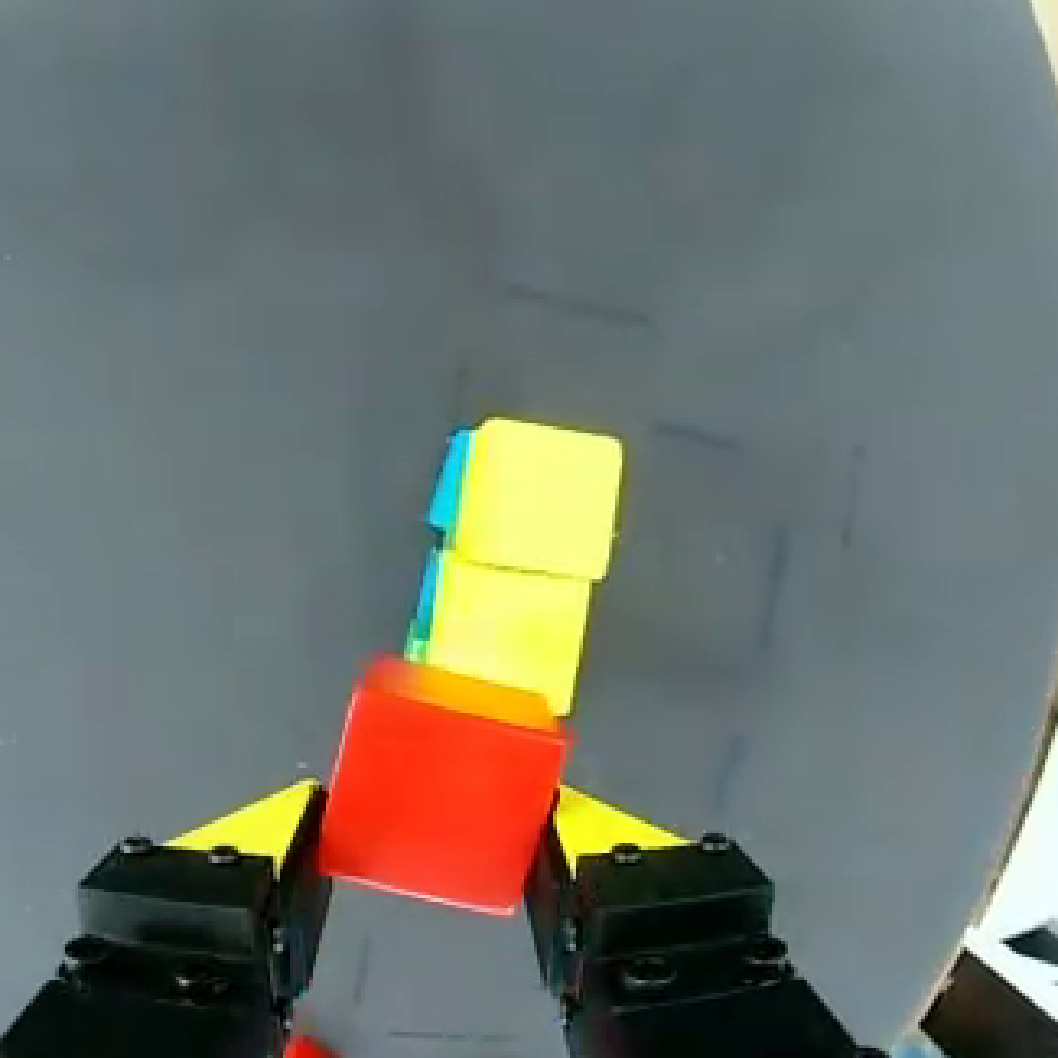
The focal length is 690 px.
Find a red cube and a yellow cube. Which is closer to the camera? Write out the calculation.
Red cube: pixel (447, 760), depth ≈ 8.8 cm
Yellow cube: pixel (542, 483), depth ≈ 14.0 cm
Compare the depths: 8.8 < 14.0
Closer: red cube
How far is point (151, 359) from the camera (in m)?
0.215
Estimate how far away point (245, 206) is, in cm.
21.4
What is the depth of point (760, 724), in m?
0.243
